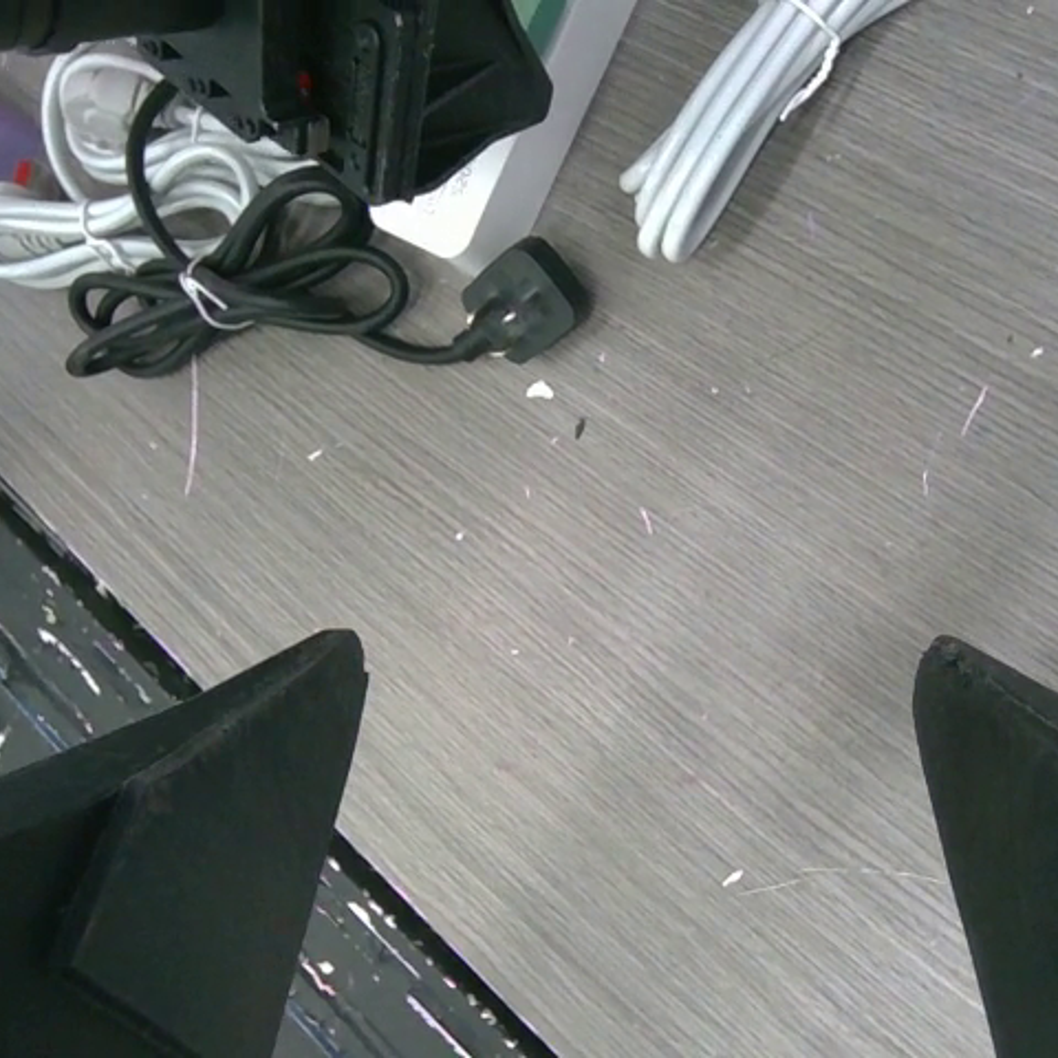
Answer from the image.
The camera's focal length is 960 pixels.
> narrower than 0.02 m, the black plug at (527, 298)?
No
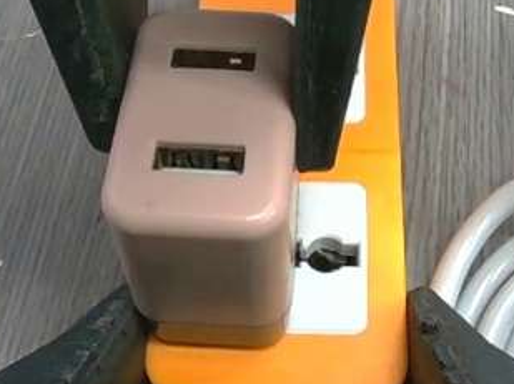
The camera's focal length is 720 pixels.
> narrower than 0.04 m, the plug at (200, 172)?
Yes
